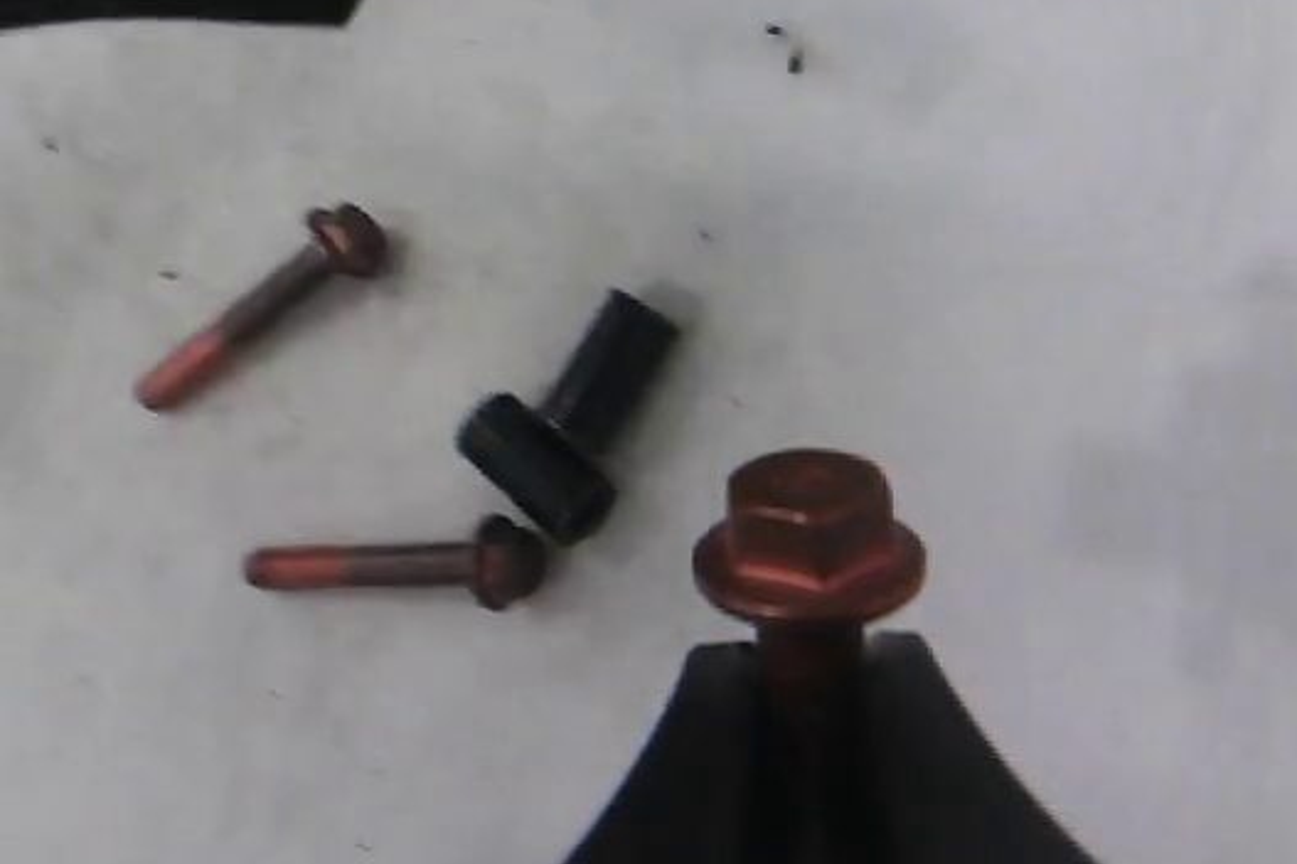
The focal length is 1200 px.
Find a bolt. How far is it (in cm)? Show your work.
Position in the image: (348, 244)
Endpoints: (145, 374), (375, 222)
Apparent size = √((375 − 145)² + (374 − 222)²) = 276 px
Real size ≈ 7.0 cm
Distance = focal length × real size ÷ apparent size = 1200 × 7.0 ÷ 276 = 30.4 cm
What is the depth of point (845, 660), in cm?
9.8
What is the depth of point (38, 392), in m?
0.305
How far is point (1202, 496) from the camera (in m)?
0.248
